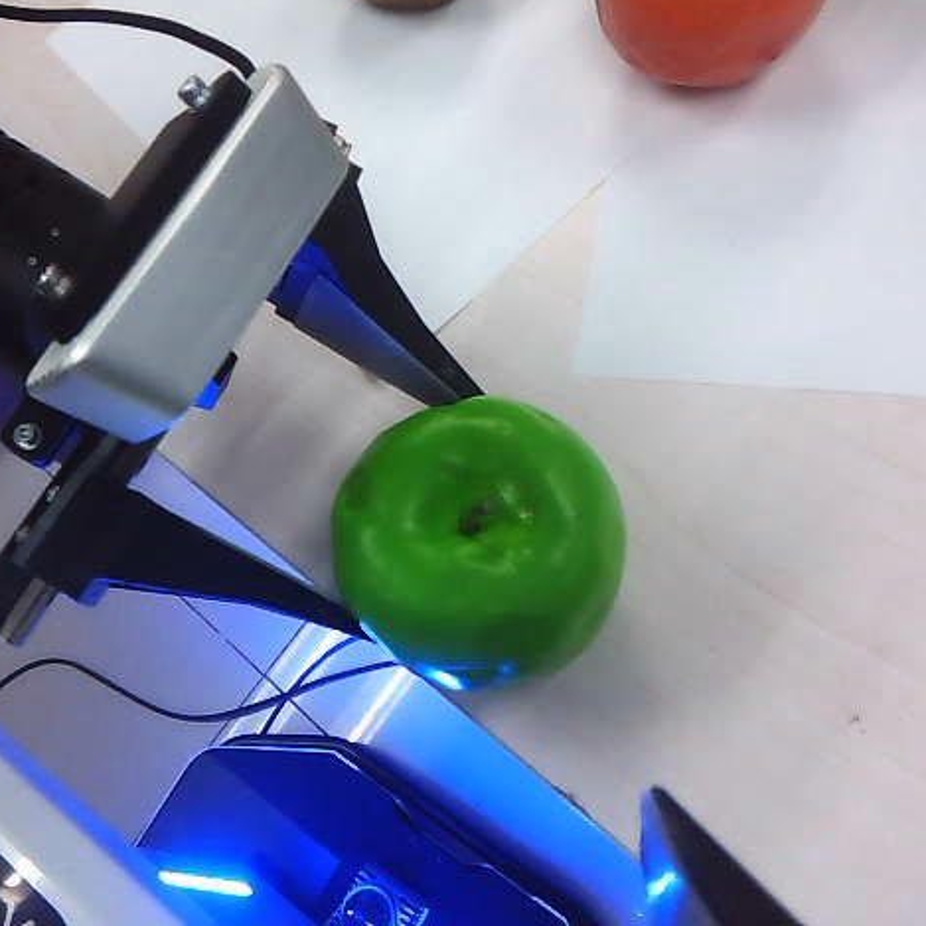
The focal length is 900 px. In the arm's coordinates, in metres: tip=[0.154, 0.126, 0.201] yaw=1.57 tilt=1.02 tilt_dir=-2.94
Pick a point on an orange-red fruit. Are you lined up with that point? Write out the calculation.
Orange-red fruit: at (707, 22)
Going straight down, the gripper lands at: (550, 850)
Gap right in the picture ~ 0.073 m
Gap up in the picture ~ 0.239 m
Picture right, in the arm's axes = (cos(yaw), sin(yaw)) = (cos(1.57), sin(1.57)) = (0.001, 1.000)
Picture up, in the arm's axes = (-sin(yaw), cos(yaw)) = (-1.000, 0.001)
Move = gap right * picture right + gap up * picture up = 0.073 * (0.001, 1.000) + 0.239 * (-1.000, 0.001) = (-0.239, 0.073) m
New position = tip + move = (0.154, 0.126) + (-0.239, 0.073) = (-0.085, 0.199) m
Length of the move = sqrt((-0.239)**2 + 0.073**2) = 0.250 m
Lined up (within 0.02 m)? 0.250 >= 0.02, so no
